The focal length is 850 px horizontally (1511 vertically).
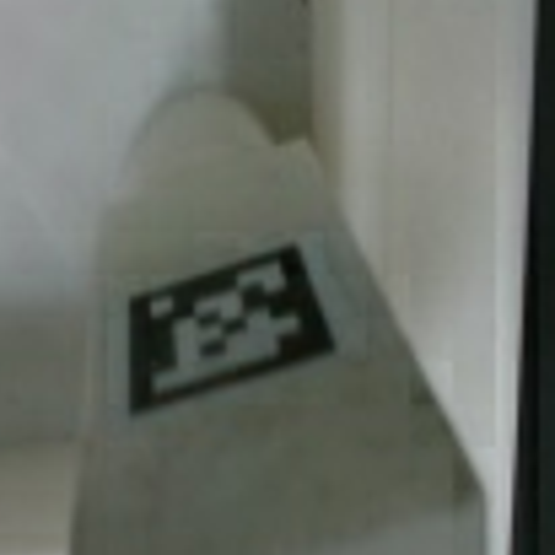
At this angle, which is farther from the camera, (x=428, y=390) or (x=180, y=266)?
(x=180, y=266)

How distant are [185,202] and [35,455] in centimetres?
5.0

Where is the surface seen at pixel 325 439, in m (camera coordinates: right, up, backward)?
(0.004, -0.008, -0.076)

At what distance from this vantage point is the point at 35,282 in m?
0.149

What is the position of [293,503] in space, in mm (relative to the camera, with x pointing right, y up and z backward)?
(1, -10, -70)

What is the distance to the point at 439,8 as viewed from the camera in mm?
127

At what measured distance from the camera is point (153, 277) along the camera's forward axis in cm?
10.4

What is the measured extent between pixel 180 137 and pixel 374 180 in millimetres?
32

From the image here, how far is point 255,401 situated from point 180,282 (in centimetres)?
2.3

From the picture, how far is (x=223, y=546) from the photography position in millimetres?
67

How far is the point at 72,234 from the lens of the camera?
149 millimetres

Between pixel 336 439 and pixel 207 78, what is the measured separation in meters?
0.081

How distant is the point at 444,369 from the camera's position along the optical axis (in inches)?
5.38

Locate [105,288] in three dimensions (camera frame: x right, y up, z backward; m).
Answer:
(-0.022, -0.001, -0.105)

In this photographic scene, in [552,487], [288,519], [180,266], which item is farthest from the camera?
[552,487]

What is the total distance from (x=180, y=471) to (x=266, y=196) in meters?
0.044

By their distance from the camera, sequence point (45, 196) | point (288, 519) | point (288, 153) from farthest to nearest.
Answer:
point (45, 196), point (288, 153), point (288, 519)

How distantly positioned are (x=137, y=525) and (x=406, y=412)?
0.080 ft

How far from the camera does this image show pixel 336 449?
0.075 m

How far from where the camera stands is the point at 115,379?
88 millimetres

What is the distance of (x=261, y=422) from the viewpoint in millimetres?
79

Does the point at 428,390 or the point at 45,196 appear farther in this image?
the point at 45,196

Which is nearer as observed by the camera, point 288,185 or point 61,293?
point 288,185
